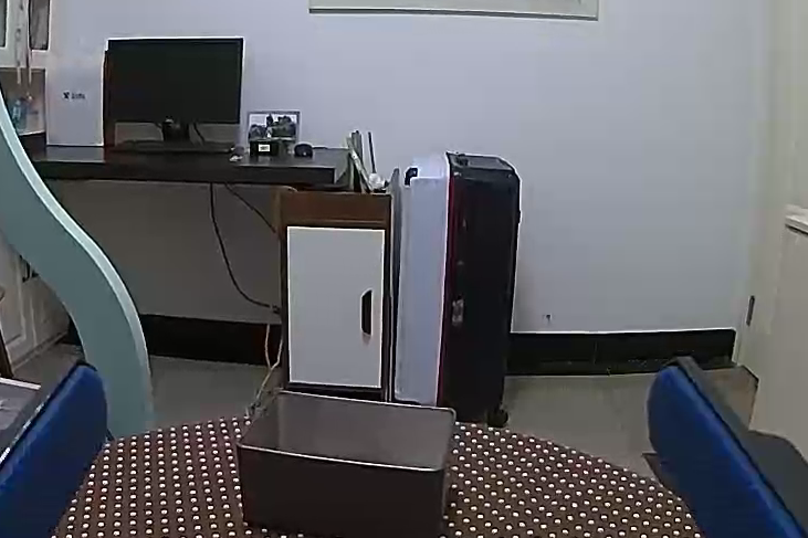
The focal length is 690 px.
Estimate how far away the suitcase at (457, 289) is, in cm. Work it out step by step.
Physical span ≈ 33.2 cm
Edge pixels: (395, 289), (513, 289)
Span in the image = 513 - 395 = 118 px
Depth = focal length · physical span / span in the image = 690 · 33.2 / 118 = 194.1 cm
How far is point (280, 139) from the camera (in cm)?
222.3
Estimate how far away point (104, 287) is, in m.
0.934
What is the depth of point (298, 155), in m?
2.163
